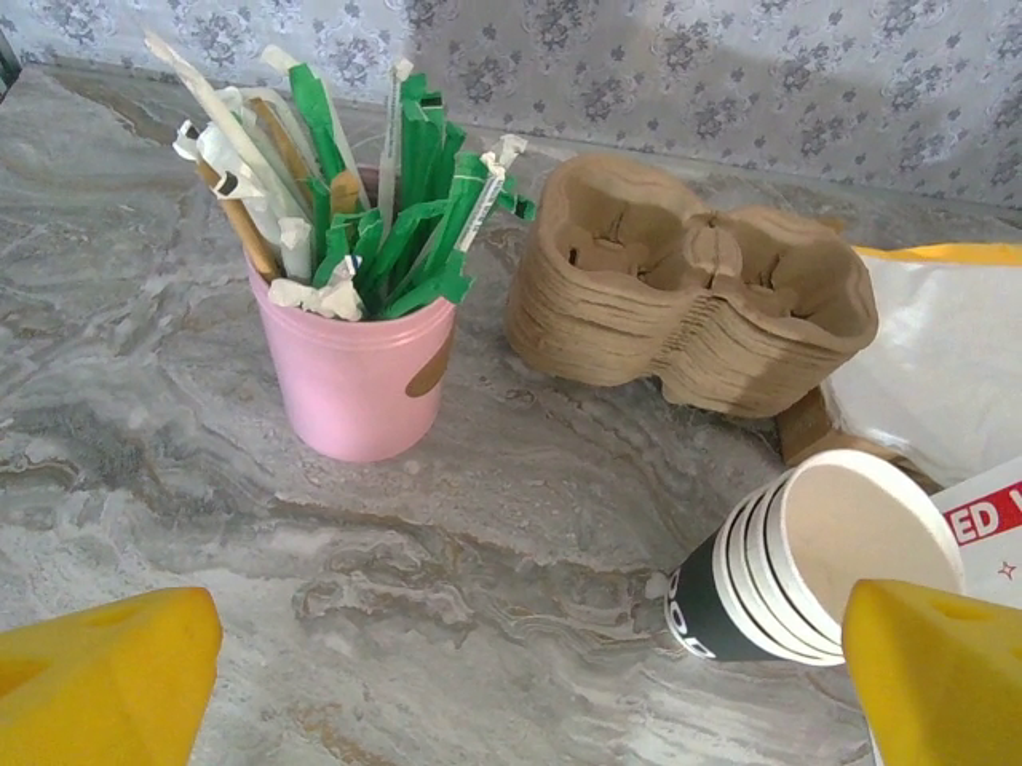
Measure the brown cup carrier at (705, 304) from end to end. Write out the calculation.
Actual span ≈ 20.0 cm
Endpoints: (527, 246), (855, 354)
Span in the image = √((855 − 527)² + (354 − 246)²) = 345 px
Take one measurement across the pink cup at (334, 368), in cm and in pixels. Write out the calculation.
Actual span ≈ 9.5 cm
Endpoints: (272, 357), (440, 388)
Span in the image = √((440 − 272)² + (388 − 357)²) = 171 px
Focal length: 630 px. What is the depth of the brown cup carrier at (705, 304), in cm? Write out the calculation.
Distance = focal length × actual span / span in the image = 630 × 20.0 / 345 = 36.5 cm
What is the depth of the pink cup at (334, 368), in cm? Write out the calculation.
Distance = focal length × actual span / span in the image = 630 × 9.5 / 171 = 35.0 cm
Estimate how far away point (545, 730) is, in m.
0.352
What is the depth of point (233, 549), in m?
0.369
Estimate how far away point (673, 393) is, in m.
0.450
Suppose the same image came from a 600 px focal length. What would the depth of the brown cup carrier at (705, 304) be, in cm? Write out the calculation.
Distance = focal length × actual span / span in the image = 600 × 20.0 / 345 = 34.8 cm
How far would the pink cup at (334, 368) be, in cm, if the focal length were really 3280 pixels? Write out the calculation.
Distance = focal length × actual span / span in the image = 3280 × 9.5 / 171 = 182.2 cm
